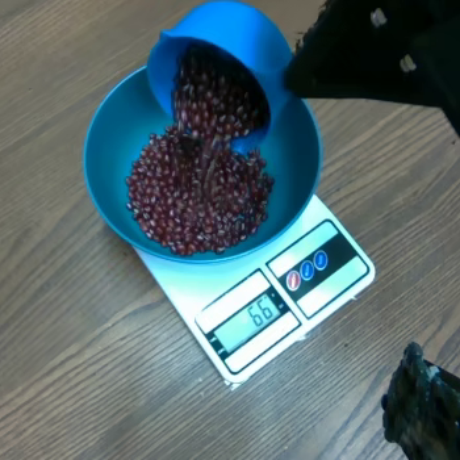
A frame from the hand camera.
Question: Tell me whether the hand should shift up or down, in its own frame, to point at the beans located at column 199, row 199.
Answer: Move the gripper down.

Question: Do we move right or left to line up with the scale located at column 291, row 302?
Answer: It's right for the scale located at column 291, row 302.

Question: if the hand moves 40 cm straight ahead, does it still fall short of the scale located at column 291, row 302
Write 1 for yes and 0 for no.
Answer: 0

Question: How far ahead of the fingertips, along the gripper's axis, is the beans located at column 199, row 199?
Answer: Something like 23.9 cm.

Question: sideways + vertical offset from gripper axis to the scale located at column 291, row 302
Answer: Shift 7.8 cm right and 13.4 cm down.

